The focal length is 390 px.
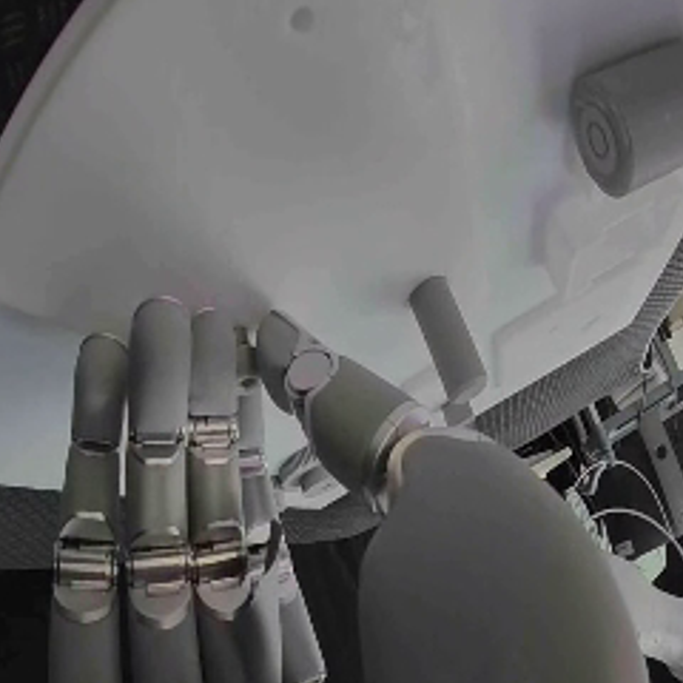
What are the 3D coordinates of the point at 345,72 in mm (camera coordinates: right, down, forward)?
(1, -48, 79)

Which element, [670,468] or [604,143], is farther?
[670,468]

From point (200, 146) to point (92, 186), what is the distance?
0.078 ft

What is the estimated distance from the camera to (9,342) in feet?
0.294

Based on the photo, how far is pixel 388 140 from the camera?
9.6 centimetres

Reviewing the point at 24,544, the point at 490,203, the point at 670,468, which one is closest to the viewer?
the point at 490,203

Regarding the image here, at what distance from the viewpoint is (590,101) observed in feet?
0.326

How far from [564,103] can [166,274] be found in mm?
130

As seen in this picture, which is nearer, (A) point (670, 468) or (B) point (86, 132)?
(B) point (86, 132)

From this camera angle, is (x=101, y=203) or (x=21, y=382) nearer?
(x=101, y=203)

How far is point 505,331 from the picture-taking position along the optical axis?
23.0cm

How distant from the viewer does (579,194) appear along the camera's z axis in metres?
0.149

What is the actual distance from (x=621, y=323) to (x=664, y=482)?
1.007m

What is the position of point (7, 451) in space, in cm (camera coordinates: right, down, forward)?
(-14.1, 2.7, 12.0)

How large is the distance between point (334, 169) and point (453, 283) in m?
0.073

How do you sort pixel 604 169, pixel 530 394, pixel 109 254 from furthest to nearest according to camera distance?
pixel 530 394, pixel 604 169, pixel 109 254

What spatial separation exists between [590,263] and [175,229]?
6.85 inches

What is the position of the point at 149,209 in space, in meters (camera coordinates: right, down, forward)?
(-0.043, -0.026, 0.081)

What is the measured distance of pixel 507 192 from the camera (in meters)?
0.137

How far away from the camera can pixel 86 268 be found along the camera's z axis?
83 mm

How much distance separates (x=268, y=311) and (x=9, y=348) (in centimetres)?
8.3

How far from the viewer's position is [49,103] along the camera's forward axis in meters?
0.055

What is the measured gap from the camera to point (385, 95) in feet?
0.286
